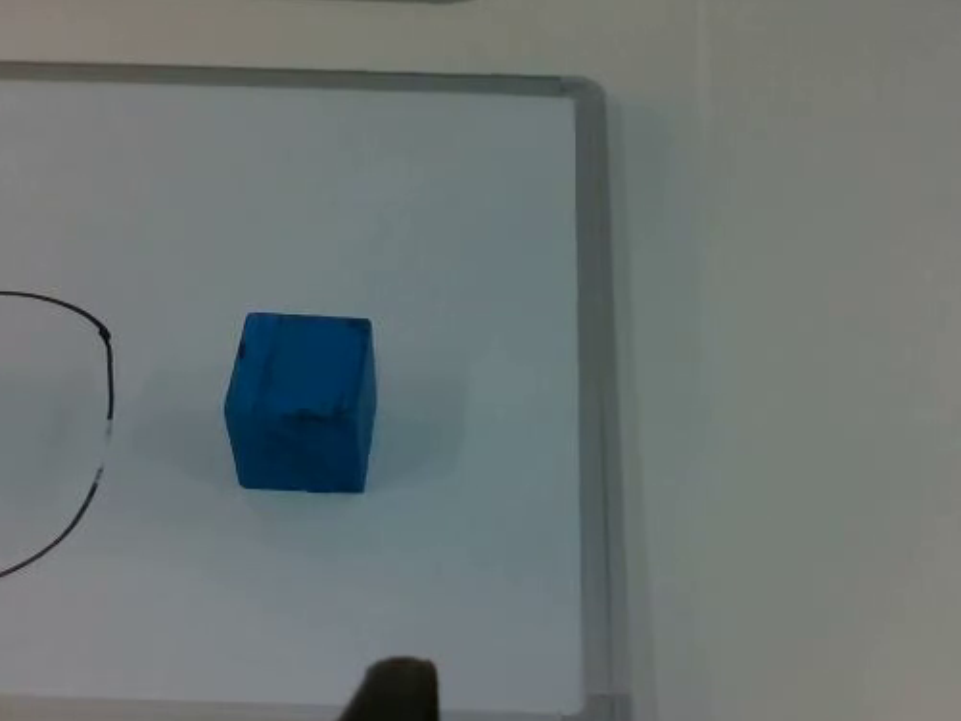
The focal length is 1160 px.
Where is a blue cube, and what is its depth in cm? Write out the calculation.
Pixel: (302, 403)
Endpoints: (296, 489), (304, 315)
Apparent span = sqrt((304 - 296)^2 + (489 - 315)^2) = 174 px
Actual span: about 6.8 cm
Depth = focal length * actual span / apparent span = 1160 * 6.8 / 174 = 45.3 cm
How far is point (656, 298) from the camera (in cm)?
54.1
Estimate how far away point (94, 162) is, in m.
0.594
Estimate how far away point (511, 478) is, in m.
0.468
